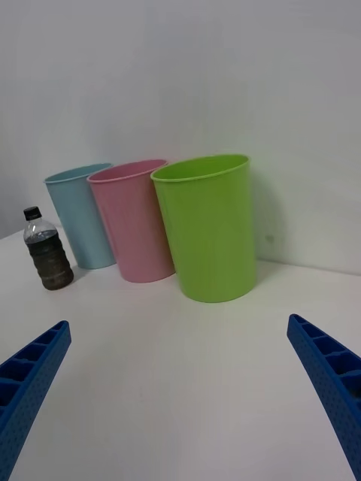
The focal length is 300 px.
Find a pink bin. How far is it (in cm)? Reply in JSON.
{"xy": [135, 221], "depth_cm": 54.6}
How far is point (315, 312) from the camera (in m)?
0.441
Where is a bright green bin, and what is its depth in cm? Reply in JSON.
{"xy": [211, 225], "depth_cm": 44.7}
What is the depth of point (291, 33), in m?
0.413
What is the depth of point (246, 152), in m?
0.534
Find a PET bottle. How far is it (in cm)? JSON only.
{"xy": [47, 253], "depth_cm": 62.5}
